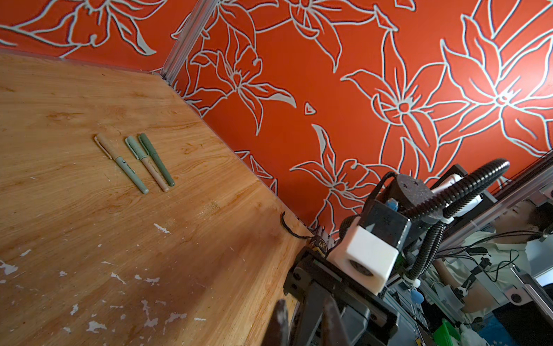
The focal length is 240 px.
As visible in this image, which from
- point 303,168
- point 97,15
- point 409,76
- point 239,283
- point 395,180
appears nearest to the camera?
point 395,180

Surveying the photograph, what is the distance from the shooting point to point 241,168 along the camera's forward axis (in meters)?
0.750

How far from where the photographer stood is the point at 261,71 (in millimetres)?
770

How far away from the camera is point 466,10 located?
1.822ft

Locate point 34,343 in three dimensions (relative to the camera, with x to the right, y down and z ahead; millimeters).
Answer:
(-238, 158, 255)

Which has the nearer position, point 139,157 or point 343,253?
point 343,253

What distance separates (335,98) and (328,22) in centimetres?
19.7

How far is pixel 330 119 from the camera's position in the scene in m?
0.736

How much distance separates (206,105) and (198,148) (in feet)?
0.836

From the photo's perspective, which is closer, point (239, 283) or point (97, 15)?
point (239, 283)

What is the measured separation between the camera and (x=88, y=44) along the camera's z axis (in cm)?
60.0

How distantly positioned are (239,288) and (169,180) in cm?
25.0

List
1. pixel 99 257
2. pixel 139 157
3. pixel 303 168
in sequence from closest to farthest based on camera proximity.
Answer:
pixel 99 257 → pixel 139 157 → pixel 303 168

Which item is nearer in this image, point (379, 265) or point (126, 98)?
point (379, 265)

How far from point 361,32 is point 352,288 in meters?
0.660

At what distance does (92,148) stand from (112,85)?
0.739ft

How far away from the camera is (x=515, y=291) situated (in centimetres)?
60.4

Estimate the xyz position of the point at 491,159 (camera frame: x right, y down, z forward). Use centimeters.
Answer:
(60.9, -3.6, 61.2)

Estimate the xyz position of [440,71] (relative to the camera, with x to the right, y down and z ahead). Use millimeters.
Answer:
(446, -257, 606)

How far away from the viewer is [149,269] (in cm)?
37.0

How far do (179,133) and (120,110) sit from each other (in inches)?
5.26

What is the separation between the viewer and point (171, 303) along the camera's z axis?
1.170 ft

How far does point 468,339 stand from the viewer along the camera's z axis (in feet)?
3.335
